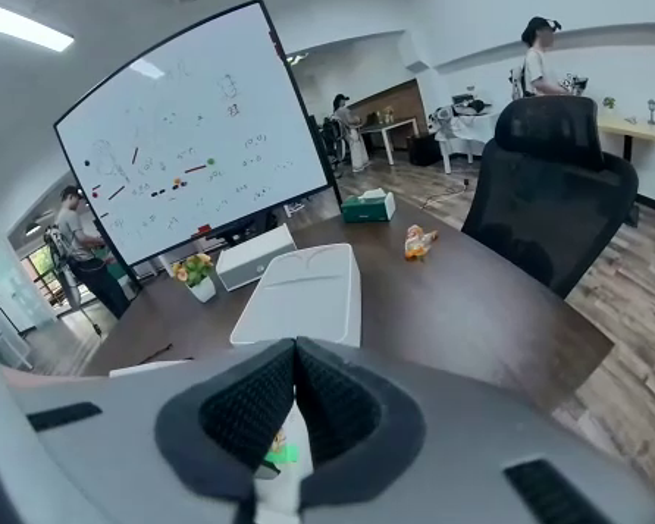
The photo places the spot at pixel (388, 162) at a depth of 370.8 cm.
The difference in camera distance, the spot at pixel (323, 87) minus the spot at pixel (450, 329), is 323.8 cm.
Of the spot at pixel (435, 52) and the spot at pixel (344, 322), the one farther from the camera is the spot at pixel (435, 52).
